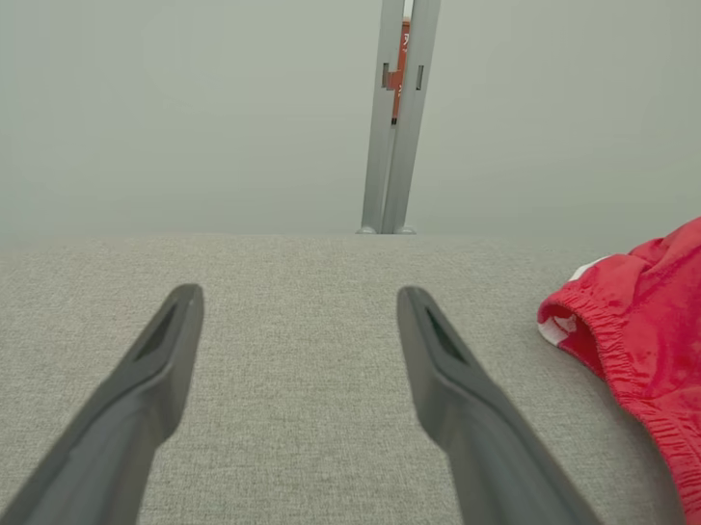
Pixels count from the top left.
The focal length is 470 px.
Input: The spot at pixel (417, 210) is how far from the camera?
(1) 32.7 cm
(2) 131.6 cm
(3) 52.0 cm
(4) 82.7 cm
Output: (4) 82.7 cm
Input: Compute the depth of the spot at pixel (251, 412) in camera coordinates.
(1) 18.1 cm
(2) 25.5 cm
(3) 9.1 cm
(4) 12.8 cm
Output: (2) 25.5 cm
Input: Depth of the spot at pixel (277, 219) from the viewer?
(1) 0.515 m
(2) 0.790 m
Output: (2) 0.790 m
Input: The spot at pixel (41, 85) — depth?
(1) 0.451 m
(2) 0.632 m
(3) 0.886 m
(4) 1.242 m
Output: (2) 0.632 m
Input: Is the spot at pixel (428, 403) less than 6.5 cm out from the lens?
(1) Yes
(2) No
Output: (2) No
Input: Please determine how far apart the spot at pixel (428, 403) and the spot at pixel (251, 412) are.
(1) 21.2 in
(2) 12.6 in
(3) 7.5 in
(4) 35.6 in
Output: (3) 7.5 in
